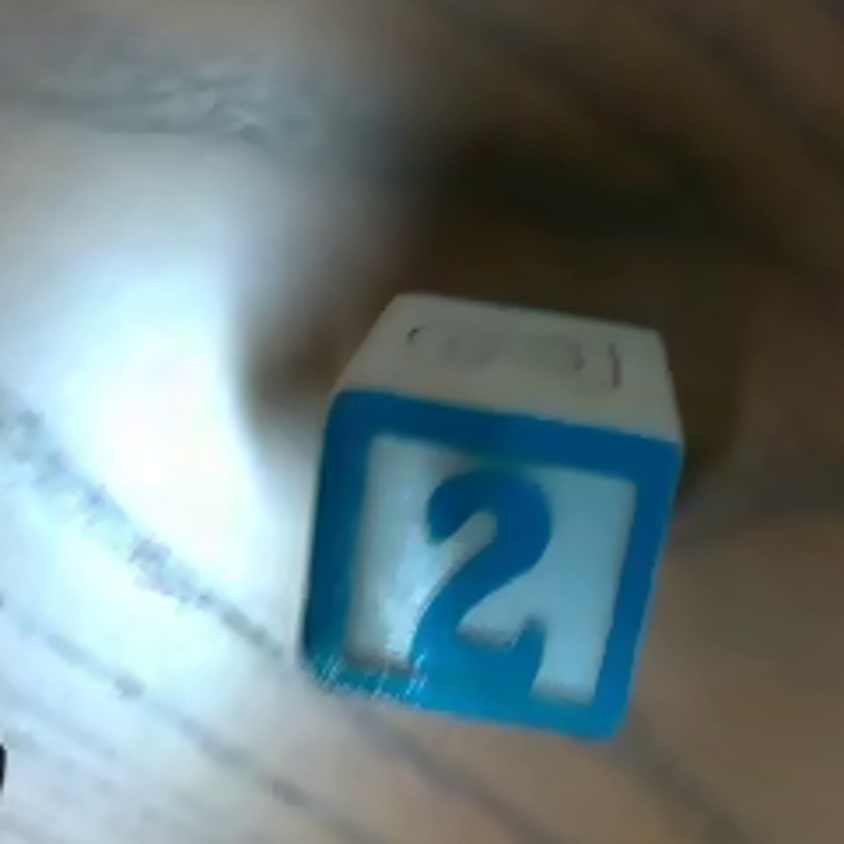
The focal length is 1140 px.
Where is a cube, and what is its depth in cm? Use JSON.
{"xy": [502, 414], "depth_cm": 9.3}
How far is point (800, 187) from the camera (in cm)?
11.7
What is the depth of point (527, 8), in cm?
11.4
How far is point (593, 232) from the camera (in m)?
0.120
